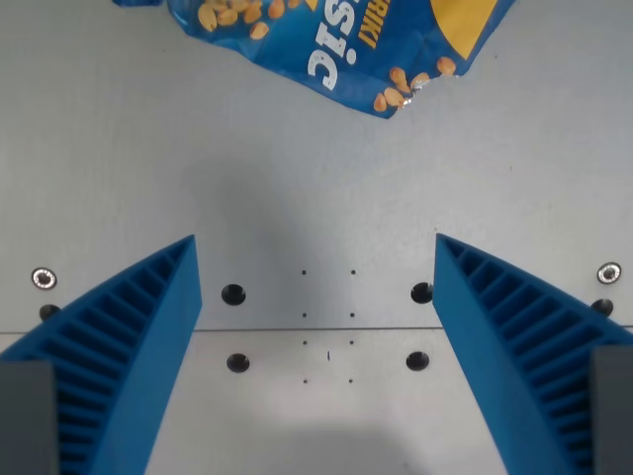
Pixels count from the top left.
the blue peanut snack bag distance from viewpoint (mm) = 349
